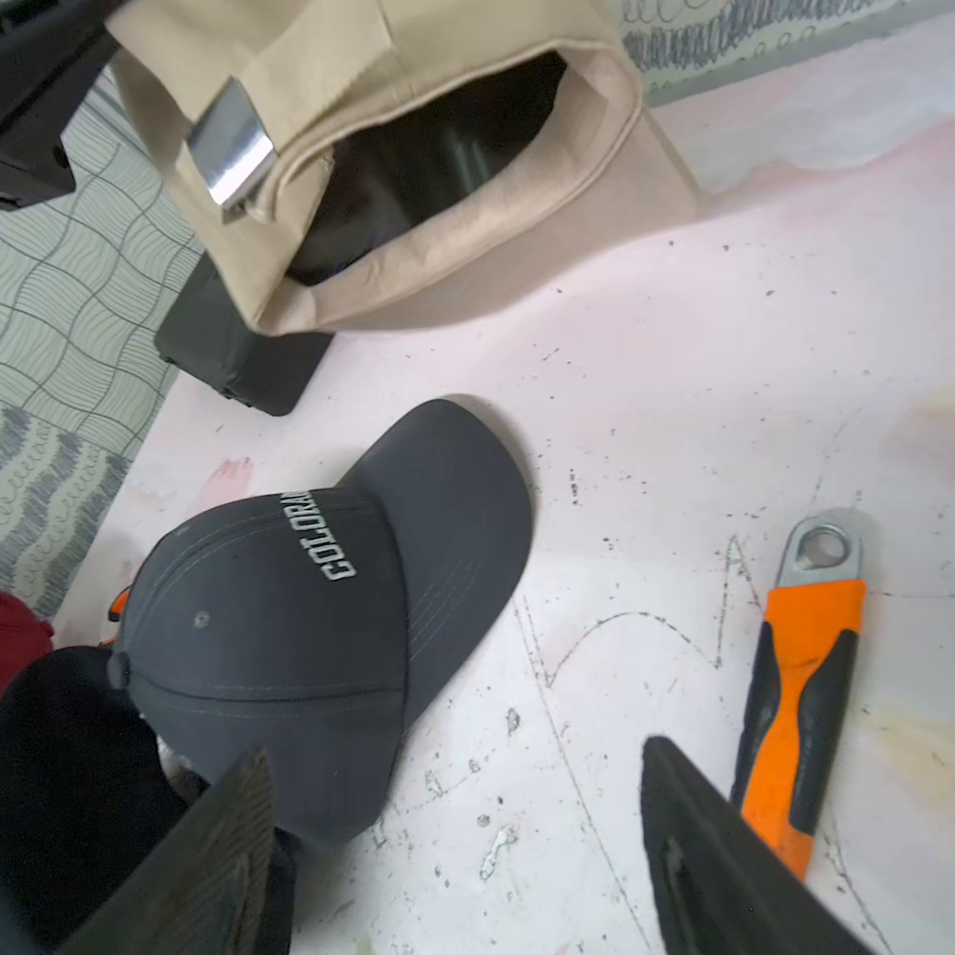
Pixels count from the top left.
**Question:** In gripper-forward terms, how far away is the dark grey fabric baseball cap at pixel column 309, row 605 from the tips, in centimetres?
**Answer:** 13.3 centimetres

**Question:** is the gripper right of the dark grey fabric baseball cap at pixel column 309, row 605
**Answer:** Yes

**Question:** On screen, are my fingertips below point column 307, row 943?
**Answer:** No

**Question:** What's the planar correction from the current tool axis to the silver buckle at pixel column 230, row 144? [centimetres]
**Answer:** Left: 5.3 centimetres / up: 9.5 centimetres

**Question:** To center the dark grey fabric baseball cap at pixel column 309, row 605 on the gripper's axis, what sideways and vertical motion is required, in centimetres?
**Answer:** Left: 6.6 centimetres / down: 7.7 centimetres

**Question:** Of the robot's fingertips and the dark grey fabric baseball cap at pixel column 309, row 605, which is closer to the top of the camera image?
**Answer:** The dark grey fabric baseball cap at pixel column 309, row 605

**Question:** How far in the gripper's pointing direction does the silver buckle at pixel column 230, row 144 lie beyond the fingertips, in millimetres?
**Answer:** 81 millimetres

